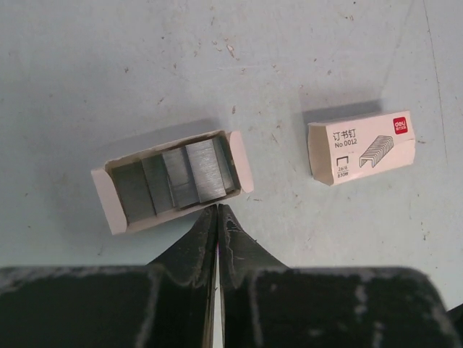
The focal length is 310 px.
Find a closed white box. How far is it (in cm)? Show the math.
Position in the image: (360, 148)
Opposite edges: (309, 155), (415, 142)
Apparent size = sqrt((415 - 309)^2 + (155 - 142)^2) = 107 px
True size: about 5.8 cm
Distance from the camera = focal length * true size / apparent size = 310 * 5.8 / 107 = 16.8 cm
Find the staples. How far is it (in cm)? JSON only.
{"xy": [176, 177], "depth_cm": 13.6}
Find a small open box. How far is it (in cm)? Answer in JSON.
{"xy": [110, 204], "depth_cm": 12.5}
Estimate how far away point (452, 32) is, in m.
0.193
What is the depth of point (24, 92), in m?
0.128
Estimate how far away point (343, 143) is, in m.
0.152
